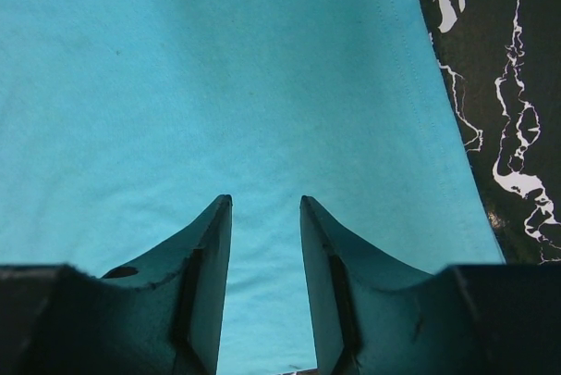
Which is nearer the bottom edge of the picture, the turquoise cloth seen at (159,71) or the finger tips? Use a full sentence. The finger tips are nearer the bottom of the picture than the turquoise cloth seen at (159,71).
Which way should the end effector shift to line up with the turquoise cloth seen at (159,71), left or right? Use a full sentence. To grasp the turquoise cloth, the jaws have to slide left.
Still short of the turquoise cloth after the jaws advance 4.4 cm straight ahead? yes
